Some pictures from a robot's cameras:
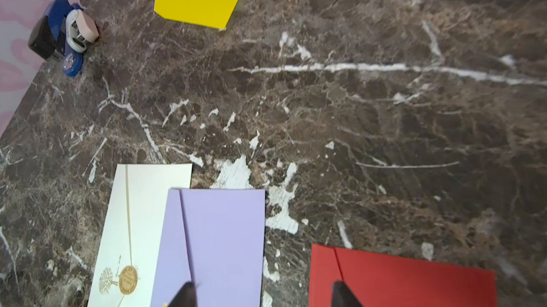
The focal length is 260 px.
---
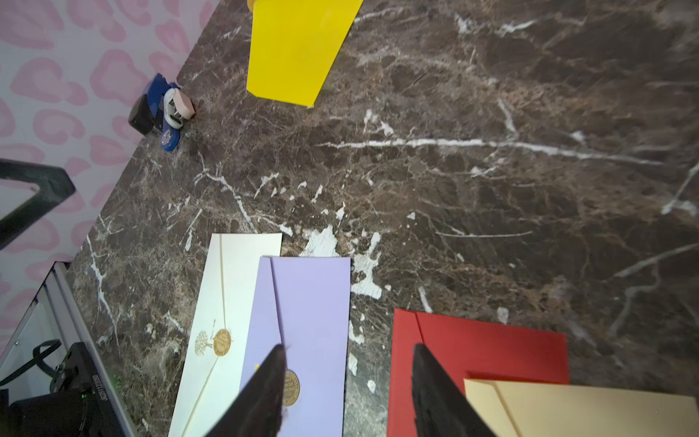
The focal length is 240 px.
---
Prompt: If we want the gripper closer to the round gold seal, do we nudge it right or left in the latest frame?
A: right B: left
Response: B

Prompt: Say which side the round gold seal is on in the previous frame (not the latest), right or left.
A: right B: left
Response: B

